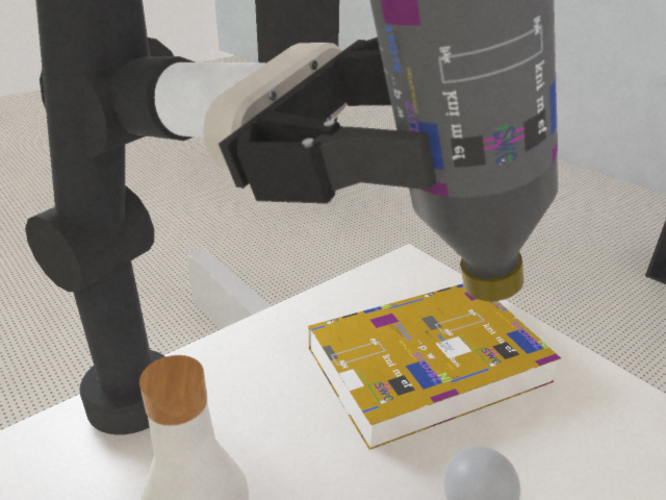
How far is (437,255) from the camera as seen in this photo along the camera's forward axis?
2.427 metres

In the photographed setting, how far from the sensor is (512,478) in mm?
440

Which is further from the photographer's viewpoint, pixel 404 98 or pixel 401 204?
pixel 401 204

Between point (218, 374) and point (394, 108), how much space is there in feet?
1.430

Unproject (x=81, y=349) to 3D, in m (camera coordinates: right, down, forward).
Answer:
(-0.830, 0.328, 1.919)

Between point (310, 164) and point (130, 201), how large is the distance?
10.75 inches

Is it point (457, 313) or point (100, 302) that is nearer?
point (100, 302)

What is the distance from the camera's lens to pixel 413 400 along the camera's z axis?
0.528 meters

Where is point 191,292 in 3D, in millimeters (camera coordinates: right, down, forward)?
(-513, 153, 2114)

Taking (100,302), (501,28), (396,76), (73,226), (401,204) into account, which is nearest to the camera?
(501,28)

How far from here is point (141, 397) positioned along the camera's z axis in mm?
525

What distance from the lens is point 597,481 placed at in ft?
1.632

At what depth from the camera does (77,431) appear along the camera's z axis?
53.5cm

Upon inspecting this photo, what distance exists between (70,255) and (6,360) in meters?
1.717

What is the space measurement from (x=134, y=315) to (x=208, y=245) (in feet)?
6.587

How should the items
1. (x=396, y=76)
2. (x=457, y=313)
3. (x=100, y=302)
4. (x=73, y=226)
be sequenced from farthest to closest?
(x=457, y=313) → (x=100, y=302) → (x=73, y=226) → (x=396, y=76)

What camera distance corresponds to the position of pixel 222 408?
560 millimetres

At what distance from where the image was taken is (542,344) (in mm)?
595

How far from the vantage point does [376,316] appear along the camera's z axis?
629 mm

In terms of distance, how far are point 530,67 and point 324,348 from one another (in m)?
0.424

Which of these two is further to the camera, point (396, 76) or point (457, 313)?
point (457, 313)

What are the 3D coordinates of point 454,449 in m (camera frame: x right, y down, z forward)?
(0.109, 0.180, 0.524)

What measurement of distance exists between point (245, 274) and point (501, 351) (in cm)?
178.5
